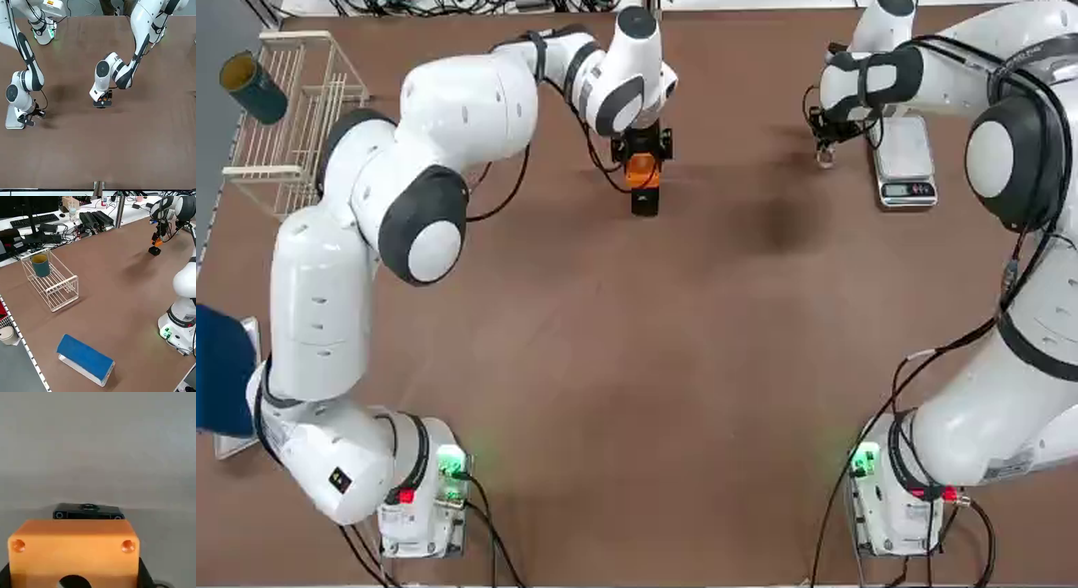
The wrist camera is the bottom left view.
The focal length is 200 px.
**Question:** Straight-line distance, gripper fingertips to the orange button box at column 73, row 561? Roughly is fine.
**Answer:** roughly 4 centimetres

